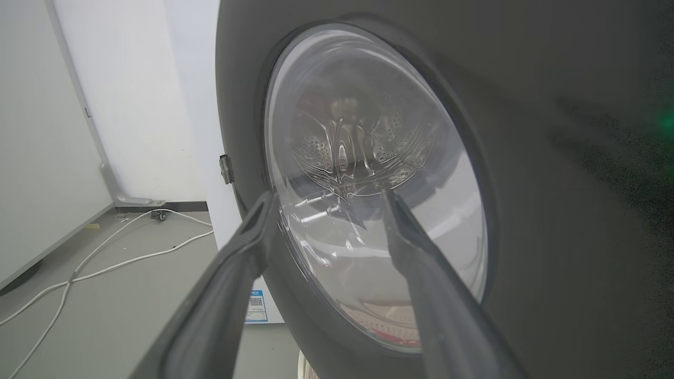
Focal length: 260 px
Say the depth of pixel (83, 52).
I'd say 864 mm.

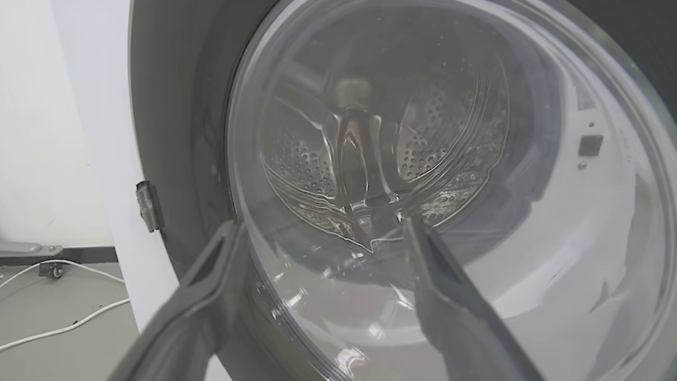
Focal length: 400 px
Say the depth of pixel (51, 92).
I'd say 902 mm.

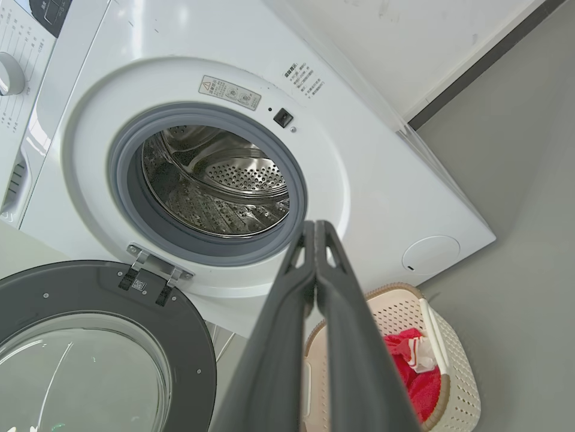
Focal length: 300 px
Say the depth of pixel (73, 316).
I'd say 521 mm.

